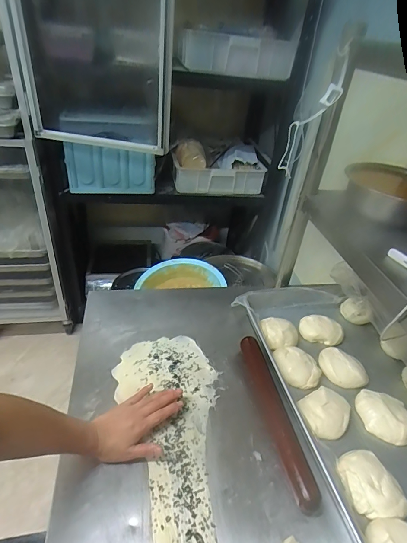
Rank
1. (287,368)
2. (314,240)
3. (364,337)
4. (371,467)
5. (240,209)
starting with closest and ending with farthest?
(371,467) → (287,368) → (364,337) → (314,240) → (240,209)

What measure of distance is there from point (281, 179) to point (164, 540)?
139.9cm

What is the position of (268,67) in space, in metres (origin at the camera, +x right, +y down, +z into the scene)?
(0.235, -0.732, 1.186)

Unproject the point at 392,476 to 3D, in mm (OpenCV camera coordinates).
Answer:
(303, 328, 530)

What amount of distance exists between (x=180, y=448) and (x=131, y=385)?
6.10 inches

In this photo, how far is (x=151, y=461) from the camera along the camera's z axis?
0.533m

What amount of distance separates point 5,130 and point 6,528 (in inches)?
52.97

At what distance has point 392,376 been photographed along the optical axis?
0.735 meters

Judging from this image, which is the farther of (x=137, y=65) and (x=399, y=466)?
(x=137, y=65)

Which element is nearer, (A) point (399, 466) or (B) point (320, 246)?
(A) point (399, 466)

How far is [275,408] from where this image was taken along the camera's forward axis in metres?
0.620

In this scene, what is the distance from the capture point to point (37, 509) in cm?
115.1

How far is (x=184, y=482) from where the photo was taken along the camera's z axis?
517mm

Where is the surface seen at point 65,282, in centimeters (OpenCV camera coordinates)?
(-79.5, 6.3, 190.1)

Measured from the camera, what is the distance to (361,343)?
2.681 feet

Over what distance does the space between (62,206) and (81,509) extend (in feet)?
4.239

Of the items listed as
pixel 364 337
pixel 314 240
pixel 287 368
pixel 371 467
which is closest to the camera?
pixel 371 467

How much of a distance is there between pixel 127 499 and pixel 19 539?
941 millimetres

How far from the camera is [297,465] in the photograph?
1.798 feet

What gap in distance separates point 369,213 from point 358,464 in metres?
0.451

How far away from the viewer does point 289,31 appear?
1171 millimetres

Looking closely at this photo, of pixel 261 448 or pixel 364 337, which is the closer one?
pixel 261 448

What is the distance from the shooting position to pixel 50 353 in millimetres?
1840
